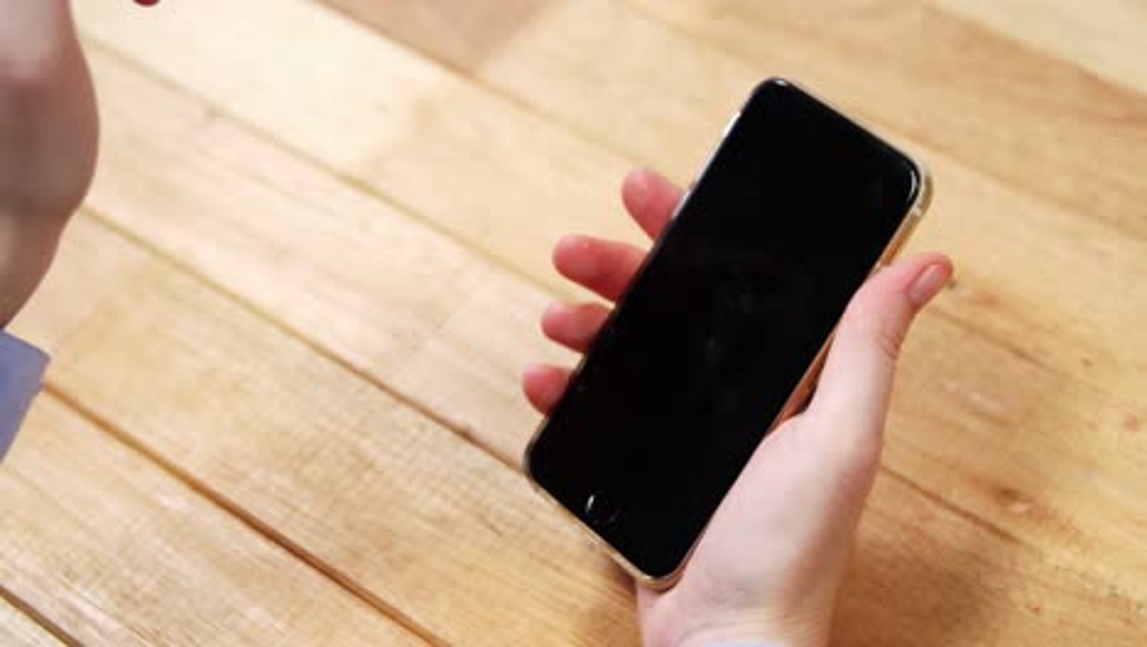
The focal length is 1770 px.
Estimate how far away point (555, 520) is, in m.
0.51
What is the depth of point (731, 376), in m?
0.49
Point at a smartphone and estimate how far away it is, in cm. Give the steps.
Position in the image: (721, 324)
Edge pixels: (594, 535), (854, 123)
Size in the image = √((854 − 594)² + (535 − 123)²) = 487 px
Actual size ≈ 13.5 cm
Distance = focal length × actual size / size in the image = 1770 × 13.5 / 487 = 49.1 cm
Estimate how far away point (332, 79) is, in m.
0.59
